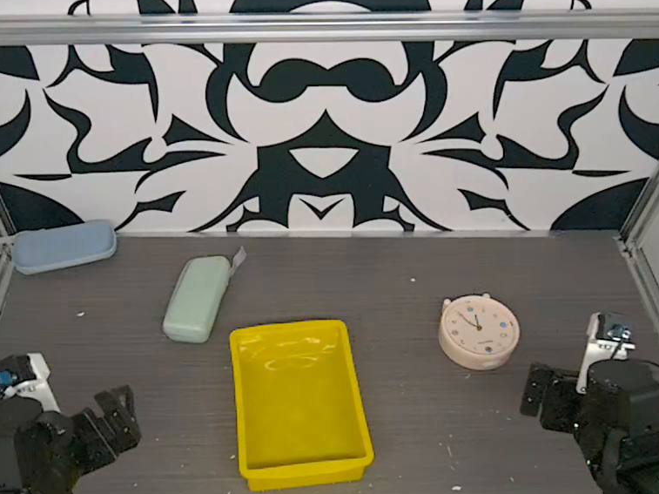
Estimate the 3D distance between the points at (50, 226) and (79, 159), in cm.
15.4
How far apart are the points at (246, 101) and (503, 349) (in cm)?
57.0
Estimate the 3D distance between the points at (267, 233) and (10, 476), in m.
0.788
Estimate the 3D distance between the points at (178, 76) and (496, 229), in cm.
65.7
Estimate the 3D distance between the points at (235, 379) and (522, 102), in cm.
64.4
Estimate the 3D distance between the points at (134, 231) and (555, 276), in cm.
79.4
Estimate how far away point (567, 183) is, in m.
1.196
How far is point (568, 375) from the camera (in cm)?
73.7
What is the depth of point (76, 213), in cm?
124.2
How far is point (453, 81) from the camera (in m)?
1.050
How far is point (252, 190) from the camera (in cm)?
120.5
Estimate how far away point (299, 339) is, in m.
1.050
